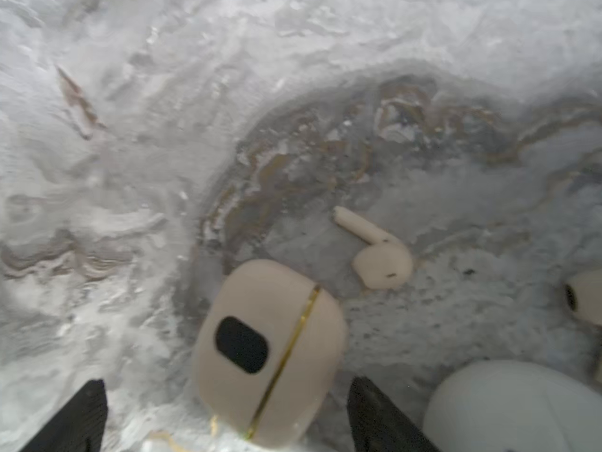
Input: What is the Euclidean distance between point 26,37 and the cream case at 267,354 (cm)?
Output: 21.8
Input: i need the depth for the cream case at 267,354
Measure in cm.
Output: 10.3
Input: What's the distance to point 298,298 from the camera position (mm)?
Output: 107
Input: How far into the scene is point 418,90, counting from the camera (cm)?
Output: 13.1
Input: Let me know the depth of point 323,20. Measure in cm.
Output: 13.9
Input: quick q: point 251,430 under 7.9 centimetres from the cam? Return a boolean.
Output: false
